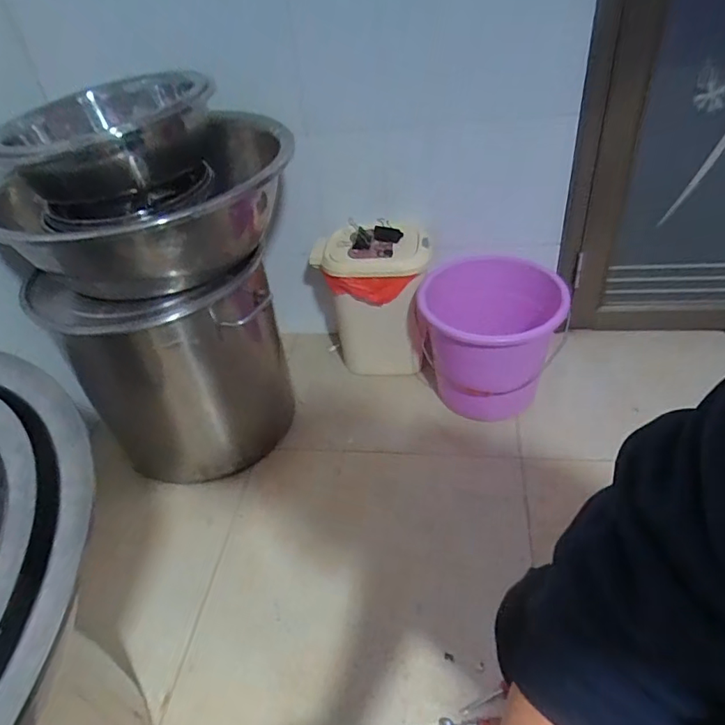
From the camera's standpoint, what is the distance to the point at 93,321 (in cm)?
95.0

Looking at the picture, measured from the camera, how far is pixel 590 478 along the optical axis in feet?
3.77

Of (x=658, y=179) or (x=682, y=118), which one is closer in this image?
(x=682, y=118)

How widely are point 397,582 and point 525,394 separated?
49.8cm

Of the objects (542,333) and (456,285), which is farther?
(456,285)

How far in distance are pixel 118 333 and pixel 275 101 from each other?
0.60 metres

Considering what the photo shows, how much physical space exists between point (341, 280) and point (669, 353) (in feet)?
2.86

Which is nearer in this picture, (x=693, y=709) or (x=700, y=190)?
(x=693, y=709)

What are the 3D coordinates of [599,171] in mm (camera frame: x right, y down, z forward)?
(479, -385, 1084)

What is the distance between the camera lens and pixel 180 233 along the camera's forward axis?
0.93 meters

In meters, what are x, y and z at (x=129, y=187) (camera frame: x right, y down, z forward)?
(-0.400, -0.301, 0.921)

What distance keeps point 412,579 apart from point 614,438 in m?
0.59

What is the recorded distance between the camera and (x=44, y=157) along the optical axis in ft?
2.77

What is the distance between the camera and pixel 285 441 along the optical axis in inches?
50.87

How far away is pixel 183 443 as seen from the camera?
3.779 feet

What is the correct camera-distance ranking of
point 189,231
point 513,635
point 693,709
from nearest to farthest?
point 693,709
point 513,635
point 189,231

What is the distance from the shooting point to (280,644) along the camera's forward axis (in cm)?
93.3

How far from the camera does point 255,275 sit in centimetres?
109.1

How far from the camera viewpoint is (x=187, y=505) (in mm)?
1195

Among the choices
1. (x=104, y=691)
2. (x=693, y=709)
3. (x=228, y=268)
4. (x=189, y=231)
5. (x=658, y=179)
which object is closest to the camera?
(x=693, y=709)

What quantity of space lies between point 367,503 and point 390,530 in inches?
3.03

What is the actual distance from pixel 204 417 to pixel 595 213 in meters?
0.96

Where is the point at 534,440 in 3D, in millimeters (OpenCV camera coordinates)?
(401, 181, 1252)
